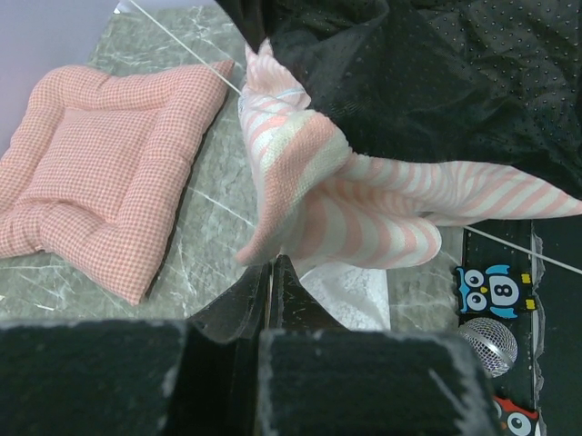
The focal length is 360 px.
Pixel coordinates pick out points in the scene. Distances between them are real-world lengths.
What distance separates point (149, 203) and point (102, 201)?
3.43 inches

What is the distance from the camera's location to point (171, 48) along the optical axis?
0.657 metres

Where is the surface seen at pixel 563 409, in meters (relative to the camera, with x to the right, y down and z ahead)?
(0.241, 0.166, 0.311)

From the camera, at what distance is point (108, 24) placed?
741 mm

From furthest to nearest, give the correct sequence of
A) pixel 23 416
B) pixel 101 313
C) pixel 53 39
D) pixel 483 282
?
pixel 53 39 → pixel 101 313 → pixel 483 282 → pixel 23 416

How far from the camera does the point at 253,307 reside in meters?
0.090

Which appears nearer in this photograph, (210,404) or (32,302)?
(210,404)

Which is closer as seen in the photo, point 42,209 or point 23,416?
point 23,416

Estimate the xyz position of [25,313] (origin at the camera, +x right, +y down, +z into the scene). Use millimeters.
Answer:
(-371, 132, 494)

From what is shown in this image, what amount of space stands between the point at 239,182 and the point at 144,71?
33.3 centimetres

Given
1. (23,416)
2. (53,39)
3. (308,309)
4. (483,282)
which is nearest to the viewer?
(23,416)

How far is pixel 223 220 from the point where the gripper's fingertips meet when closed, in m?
0.339

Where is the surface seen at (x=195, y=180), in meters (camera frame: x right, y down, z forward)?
(-0.137, -0.058, 0.516)

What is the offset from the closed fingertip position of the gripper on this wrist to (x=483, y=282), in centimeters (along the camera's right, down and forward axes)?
(20.0, 4.5, 20.5)

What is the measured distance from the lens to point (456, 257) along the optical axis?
1.271 feet

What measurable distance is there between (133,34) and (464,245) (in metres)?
0.718

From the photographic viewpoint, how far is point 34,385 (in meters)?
0.031

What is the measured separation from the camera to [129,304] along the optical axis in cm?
46.1

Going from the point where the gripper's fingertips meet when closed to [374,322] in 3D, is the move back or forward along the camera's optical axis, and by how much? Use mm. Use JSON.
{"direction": "forward", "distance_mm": 220}

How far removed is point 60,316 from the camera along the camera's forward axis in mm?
478

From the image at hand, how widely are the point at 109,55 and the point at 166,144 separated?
1.145 ft

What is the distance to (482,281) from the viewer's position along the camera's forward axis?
0.355m

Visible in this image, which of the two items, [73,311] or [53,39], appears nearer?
[73,311]

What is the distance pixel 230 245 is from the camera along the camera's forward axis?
18.09 inches

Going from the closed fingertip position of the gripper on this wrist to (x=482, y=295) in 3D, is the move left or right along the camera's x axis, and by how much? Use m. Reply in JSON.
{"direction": "right", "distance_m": 0.196}

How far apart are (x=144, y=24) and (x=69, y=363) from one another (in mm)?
836

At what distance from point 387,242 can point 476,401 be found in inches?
5.94
